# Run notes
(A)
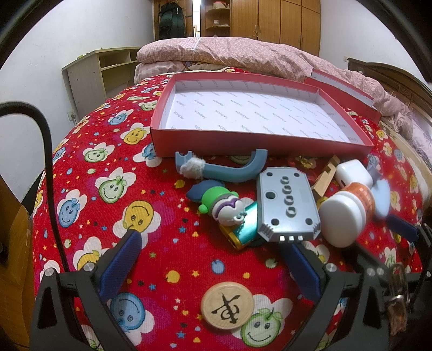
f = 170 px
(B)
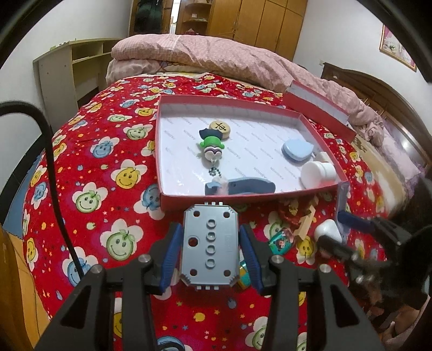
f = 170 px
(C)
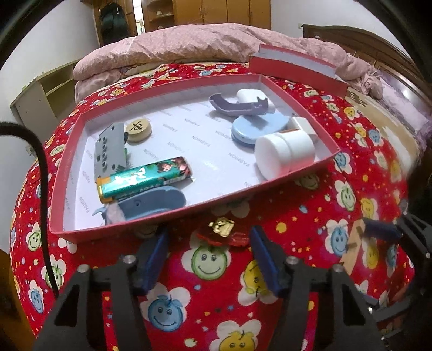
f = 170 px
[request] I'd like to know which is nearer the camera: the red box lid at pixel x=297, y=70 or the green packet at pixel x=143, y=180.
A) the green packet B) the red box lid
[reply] A
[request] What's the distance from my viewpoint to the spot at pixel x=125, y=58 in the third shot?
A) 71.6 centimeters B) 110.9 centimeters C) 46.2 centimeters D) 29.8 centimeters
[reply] C
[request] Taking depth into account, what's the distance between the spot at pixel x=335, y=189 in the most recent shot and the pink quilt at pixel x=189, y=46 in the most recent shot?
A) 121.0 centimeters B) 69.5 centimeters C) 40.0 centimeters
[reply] B
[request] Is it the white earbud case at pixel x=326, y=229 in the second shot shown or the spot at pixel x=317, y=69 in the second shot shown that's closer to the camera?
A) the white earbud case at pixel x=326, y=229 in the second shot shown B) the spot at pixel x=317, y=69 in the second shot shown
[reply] A
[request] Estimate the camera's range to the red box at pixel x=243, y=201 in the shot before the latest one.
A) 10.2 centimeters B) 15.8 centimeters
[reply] B
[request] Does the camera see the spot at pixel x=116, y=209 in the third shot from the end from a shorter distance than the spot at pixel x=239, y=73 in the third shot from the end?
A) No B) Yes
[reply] B
